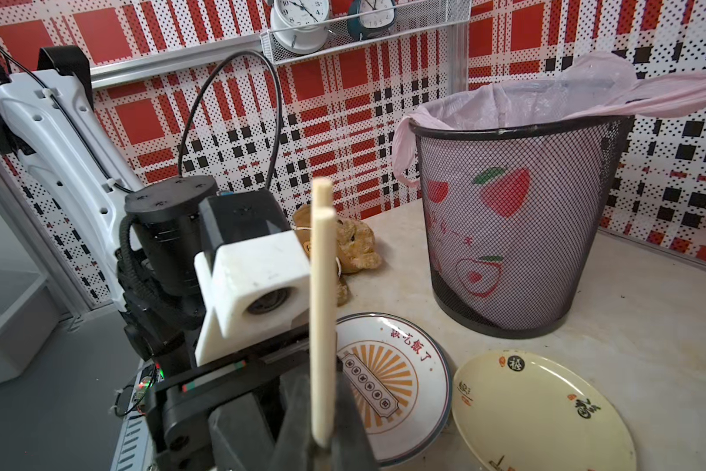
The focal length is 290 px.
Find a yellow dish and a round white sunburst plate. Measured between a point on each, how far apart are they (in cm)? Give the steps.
Yellow dish: pixel (540, 428), depth ≈ 30.4 cm
Round white sunburst plate: pixel (396, 368), depth ≈ 39.0 cm
Offset in the image plane ≈ 13.0 cm
Depth offset = 39.0 - 30.4 = 8.6 cm
Distance = sqrt(offset in the image plane^2 + depth offset^2) = sqrt(13.0^2 + 8.6^2) = 15.6 cm
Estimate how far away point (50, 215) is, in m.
0.587
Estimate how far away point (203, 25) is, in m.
0.565
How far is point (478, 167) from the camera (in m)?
0.308
